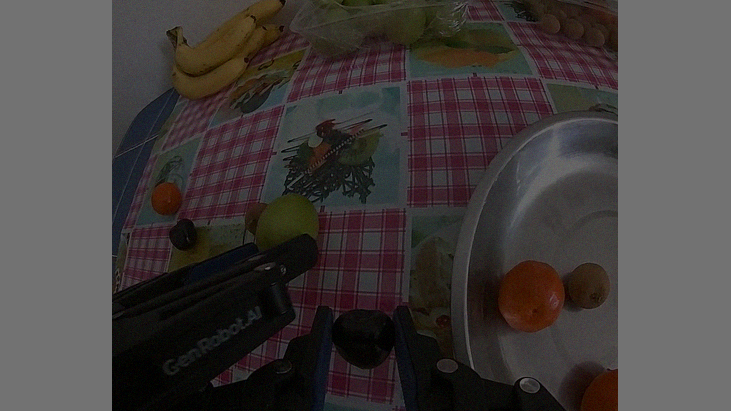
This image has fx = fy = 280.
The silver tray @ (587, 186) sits 14.9 cm from the camera.
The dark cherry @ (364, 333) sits 10.7 cm from the camera.
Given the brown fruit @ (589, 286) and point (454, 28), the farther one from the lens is point (454, 28).
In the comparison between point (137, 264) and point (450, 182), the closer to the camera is point (450, 182).
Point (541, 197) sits 15.6 cm from the camera.
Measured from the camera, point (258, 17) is 31.3 cm away.
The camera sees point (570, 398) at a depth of 10.0 cm.
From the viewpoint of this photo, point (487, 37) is 24.2 cm away.
